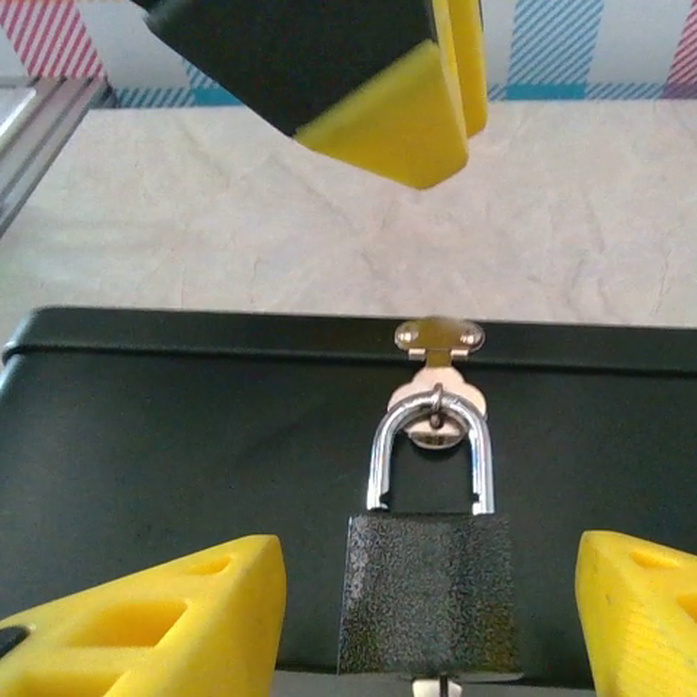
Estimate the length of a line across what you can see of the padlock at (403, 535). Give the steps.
Physical span ≈ 3.0 cm
Opposite edges: (347, 535), (508, 535)
Span in pixels = 508 - 347 = 161 px
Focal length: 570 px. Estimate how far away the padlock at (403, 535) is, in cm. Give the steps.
Distance = focal length × physical span / span in pixels = 570 × 3.0 / 161 = 10.6 cm
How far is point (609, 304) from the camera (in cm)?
39.9
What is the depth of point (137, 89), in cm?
63.0
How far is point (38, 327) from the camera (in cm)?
15.4
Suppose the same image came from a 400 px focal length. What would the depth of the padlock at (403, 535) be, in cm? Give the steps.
Distance = focal length × physical span / span in pixels = 400 × 3.0 / 161 = 7.5 cm
